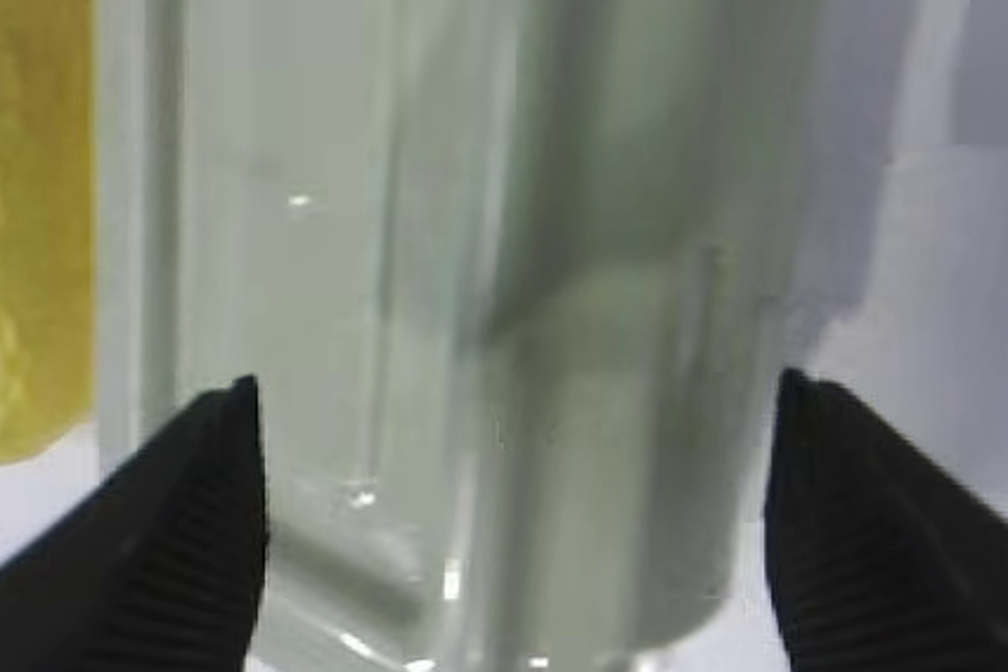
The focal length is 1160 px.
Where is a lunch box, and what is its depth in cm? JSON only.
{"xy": [424, 214], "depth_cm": 13.6}
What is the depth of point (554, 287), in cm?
12.8
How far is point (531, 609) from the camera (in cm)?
13.8
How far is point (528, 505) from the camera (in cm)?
13.5
